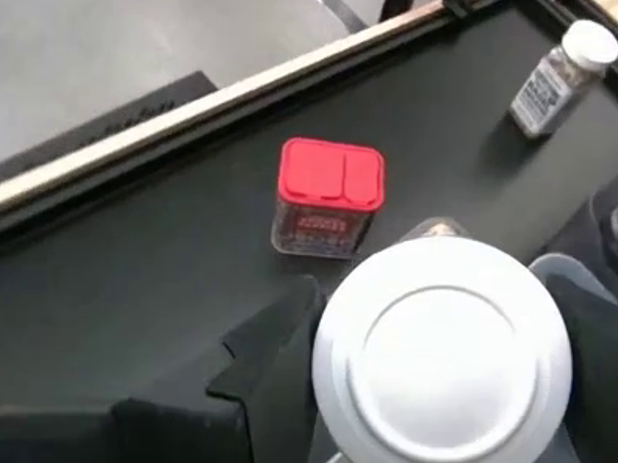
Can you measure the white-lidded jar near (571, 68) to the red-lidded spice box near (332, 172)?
9.2 in
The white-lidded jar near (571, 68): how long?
4.4 in
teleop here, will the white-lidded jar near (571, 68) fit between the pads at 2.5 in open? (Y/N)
Y
